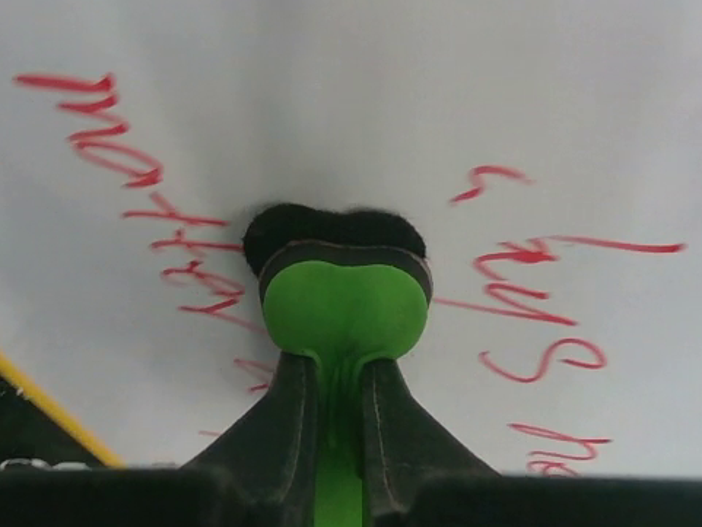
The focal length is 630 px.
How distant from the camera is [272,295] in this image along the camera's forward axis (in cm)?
12.6

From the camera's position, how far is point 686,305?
0.145 m

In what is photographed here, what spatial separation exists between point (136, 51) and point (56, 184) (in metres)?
0.039

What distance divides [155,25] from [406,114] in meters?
0.048

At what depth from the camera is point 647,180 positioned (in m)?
0.125

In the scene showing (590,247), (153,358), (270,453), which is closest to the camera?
(270,453)

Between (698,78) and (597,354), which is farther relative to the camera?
(597,354)

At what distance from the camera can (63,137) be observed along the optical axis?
12.9 centimetres

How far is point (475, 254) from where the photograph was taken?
5.54 inches

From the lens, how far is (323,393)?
4.54 inches

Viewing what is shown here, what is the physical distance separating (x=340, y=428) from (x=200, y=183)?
0.059 metres

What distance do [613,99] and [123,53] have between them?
0.090 meters

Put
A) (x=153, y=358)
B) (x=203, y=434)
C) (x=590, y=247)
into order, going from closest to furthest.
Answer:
(x=590, y=247)
(x=153, y=358)
(x=203, y=434)

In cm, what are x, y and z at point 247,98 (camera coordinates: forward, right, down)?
(12.1, -2.0, -3.1)

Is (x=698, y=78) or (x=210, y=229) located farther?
(x=210, y=229)

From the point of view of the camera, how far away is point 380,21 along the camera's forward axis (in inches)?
4.32

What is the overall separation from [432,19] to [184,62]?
0.151 ft

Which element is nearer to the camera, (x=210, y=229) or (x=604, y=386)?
(x=210, y=229)

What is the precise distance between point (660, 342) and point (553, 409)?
0.035m

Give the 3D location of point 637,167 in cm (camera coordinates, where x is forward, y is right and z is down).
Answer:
(12.4, 5.6, -1.9)

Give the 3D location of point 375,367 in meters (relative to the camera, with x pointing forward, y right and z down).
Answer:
(0.121, 0.005, 0.020)

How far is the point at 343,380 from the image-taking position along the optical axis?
12.6 cm

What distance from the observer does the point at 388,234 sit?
5.49 inches
